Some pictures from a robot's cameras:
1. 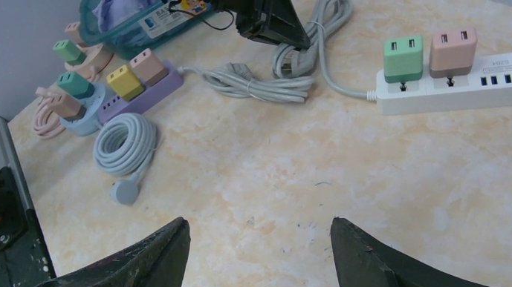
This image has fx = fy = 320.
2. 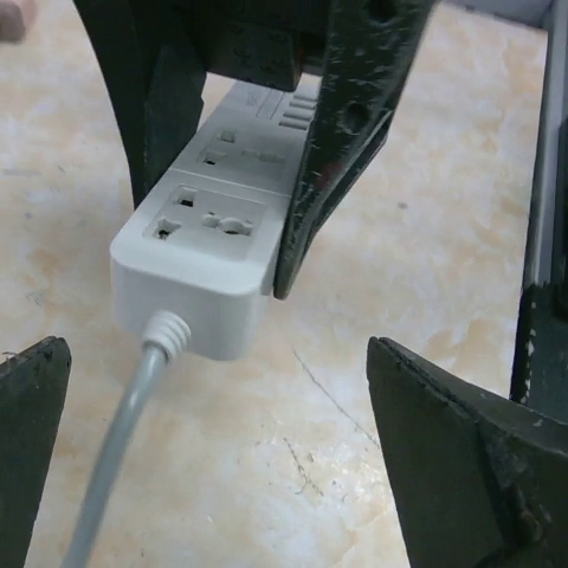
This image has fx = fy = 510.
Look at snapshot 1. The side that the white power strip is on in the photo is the right.
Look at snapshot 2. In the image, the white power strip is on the left.
